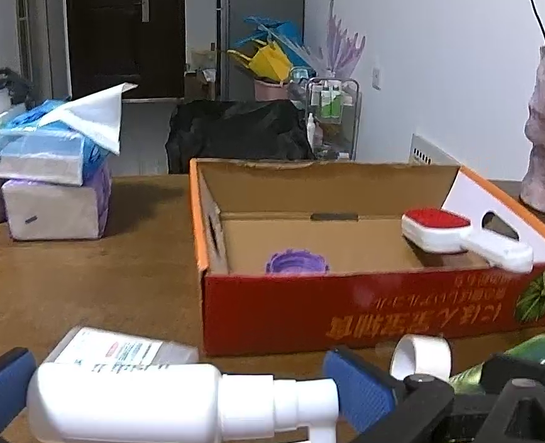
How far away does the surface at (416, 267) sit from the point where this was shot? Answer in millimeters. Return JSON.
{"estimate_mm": 462}
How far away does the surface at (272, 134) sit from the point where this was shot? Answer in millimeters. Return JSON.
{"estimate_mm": 1627}
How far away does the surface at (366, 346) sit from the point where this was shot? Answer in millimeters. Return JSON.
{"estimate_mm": 344}
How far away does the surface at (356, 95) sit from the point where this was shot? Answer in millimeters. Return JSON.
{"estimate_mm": 2091}
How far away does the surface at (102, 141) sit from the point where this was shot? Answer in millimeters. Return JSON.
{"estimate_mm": 444}
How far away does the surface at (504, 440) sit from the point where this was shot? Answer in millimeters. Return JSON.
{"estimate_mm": 69}
